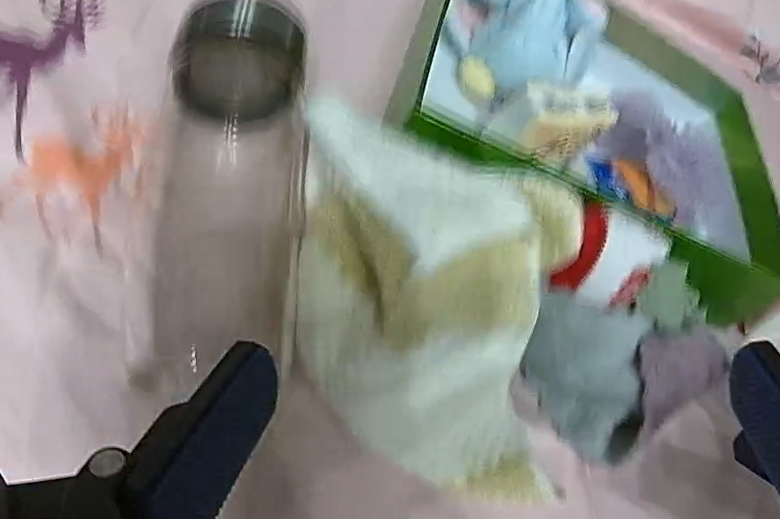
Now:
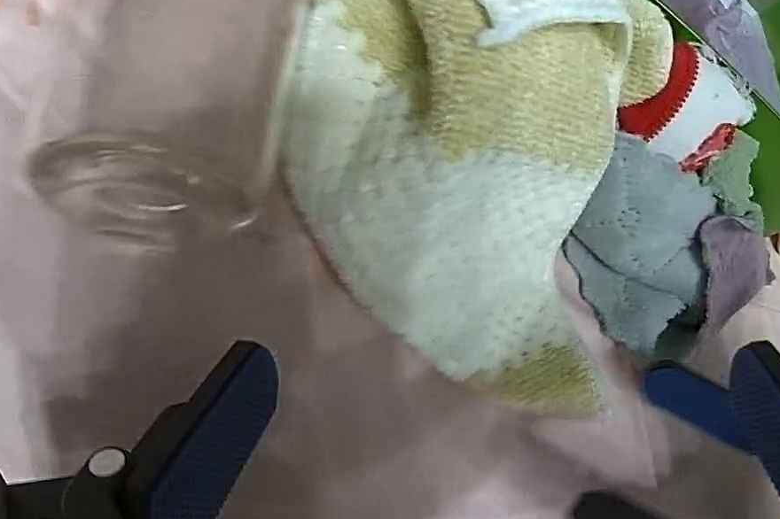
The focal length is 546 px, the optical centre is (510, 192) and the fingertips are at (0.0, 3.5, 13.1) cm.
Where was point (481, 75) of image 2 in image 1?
[417, 292]
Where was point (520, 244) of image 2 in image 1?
[473, 390]
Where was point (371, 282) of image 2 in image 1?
[365, 426]
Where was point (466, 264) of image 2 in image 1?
[431, 408]
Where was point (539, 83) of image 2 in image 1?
[465, 284]
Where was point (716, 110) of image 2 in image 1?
[628, 259]
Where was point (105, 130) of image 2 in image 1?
[172, 342]
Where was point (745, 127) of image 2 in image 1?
[664, 261]
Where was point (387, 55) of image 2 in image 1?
[355, 277]
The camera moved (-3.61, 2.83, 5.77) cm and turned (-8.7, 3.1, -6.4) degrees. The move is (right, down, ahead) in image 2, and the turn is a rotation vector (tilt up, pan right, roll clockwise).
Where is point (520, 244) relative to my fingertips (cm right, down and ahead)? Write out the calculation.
Same point in image 1: (473, 390)
Lens distortion: small
Corrected for the turn = (473, 390) rotated by (8.7, -3.1, 6.4) degrees = (429, 295)
Shift in x = 429 − 520 = -91 px
Pixels from centre = 429 − 510 = -81 px
Depth = (focal length × move right − pixels from centre × move ahead) ÷ shift = (546 × (-3.61) − (-81) × 5.77) ÷ (-91) = (-1971.06 − (-467.37)) ÷ (-91) = -1503.69 ÷ (-91) = 16.5 cm
Right of the camera = (x − centre x) × depth ÷ focal length = (520 − 510) × 16.5 ÷ 546 = 0.3 cm
Down from the camera = (y − centre y) × depth ÷ focal length = (244 − 192) × 16.5 ÷ 546 = 1.6 cm
Offset = (right, down, depth) − fingertips = (0.3, 1.6, 16.5) − (0.0, 3.5, 13.1) = (0.3, -1.9, 3.4) cm
Between the fingers? no
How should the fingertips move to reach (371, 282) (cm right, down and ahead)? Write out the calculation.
Same point in image 1: (365, 426)
Lens distortion: too large to triangulate
Depth by eye ≈ 13.7 cm
Right of the camera = (x − centre x) × depth ÷ focal length = (371 − 510) × 13.7 ÷ 546 = -3.5 cm
Down from the camera = (y − centre y) × depth ÷ focal length = (282 − 192) × 13.7 ÷ 546 = 2.3 cm
Offset = (right, down, depth) − fingertips = (-3.5, 2.3, 13.7) − (0.0, 3.5, 13.1) = (-3.5, -1.2, 0.6) cm
Between the fingers? maybe
